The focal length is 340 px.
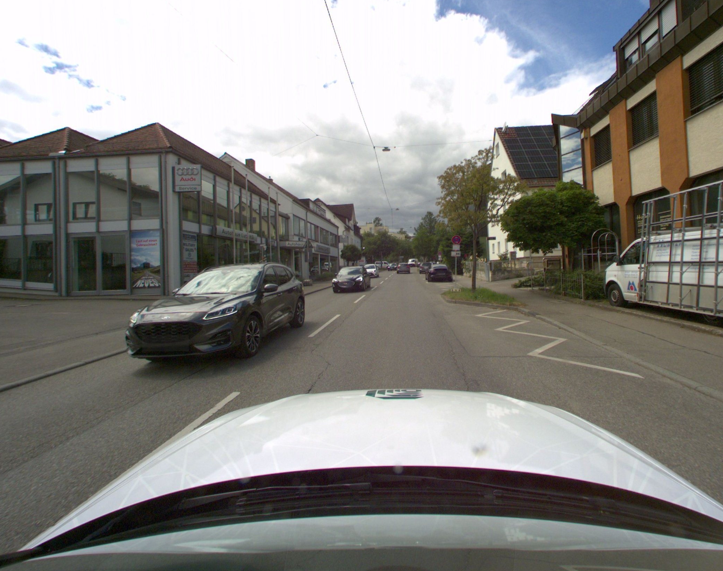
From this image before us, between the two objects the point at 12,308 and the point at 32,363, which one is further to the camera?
the point at 12,308

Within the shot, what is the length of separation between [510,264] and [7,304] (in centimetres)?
2765

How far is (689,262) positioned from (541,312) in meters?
3.23

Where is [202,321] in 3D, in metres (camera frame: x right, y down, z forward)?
(-2.25, 0.49, 5.12)

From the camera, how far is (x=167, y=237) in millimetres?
15813

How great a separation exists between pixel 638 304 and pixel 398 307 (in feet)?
22.7

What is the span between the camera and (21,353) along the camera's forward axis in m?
6.68

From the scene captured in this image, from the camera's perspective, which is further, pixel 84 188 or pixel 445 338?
pixel 84 188

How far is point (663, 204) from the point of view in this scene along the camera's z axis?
1013 centimetres

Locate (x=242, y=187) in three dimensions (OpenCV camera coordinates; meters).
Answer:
(-7.62, -6.33, 22.26)

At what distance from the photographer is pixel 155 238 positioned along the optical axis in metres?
15.9

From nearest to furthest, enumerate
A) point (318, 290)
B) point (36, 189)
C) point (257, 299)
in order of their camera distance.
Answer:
1. point (257, 299)
2. point (318, 290)
3. point (36, 189)

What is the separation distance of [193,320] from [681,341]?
7960mm

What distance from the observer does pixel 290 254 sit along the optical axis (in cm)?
3172

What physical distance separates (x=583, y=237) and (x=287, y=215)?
24.7 m

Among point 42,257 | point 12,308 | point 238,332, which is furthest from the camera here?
point 42,257

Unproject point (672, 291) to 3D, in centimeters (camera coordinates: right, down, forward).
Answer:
(664, 13, 668)

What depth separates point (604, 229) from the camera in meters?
12.0

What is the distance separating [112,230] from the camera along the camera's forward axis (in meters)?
16.1

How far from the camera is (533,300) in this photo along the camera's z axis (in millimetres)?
11130

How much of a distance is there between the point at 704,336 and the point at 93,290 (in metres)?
20.9

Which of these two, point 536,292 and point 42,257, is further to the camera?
point 42,257

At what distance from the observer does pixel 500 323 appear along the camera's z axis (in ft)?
25.6
